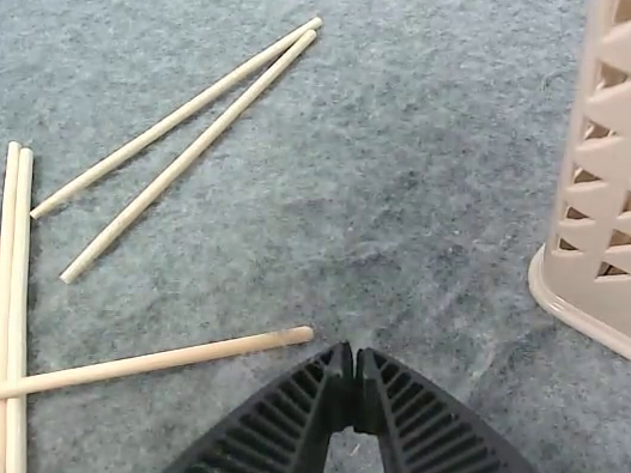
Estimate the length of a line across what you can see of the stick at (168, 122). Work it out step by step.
Real span ≈ 17.7 cm
Edges: (32, 216), (320, 19)
Span in the image = √((320 − 32)² + (216 − 19)²) = 349 px
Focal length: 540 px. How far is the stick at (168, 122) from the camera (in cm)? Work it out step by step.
Distance = focal length × real span ÷ span in the image = 540 × 17.7 ÷ 349 = 27.4 cm
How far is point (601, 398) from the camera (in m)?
0.172
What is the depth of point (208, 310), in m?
0.207
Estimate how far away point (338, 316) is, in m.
0.199
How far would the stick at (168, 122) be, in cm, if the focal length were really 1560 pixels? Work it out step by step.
Distance = focal length × real span ÷ span in the image = 1560 × 17.7 ÷ 349 = 79.1 cm
